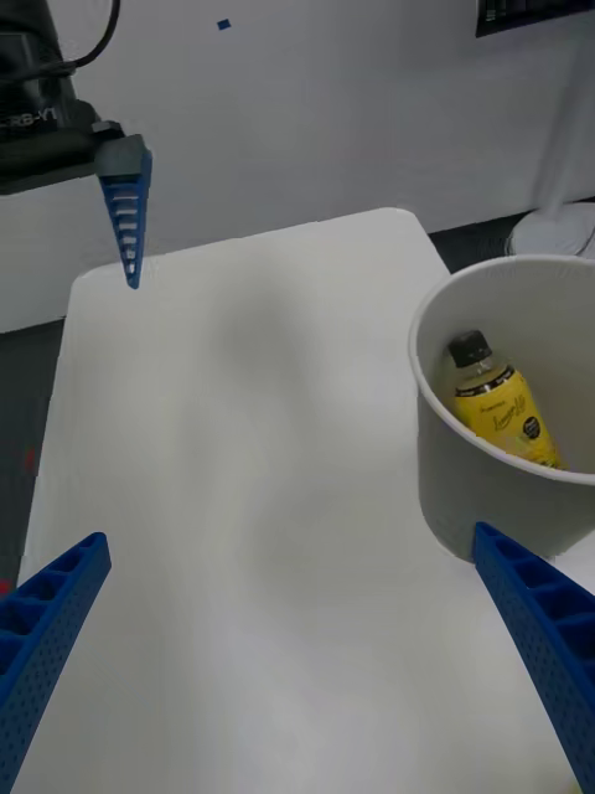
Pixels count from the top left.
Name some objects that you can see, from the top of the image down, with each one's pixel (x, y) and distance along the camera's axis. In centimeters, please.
- white stand: [558, 227], 188.0 cm
- white bucket: [538, 312], 42.6 cm
- yellow bottle: [492, 398], 40.6 cm
- white stand: [278, 611], 47.0 cm

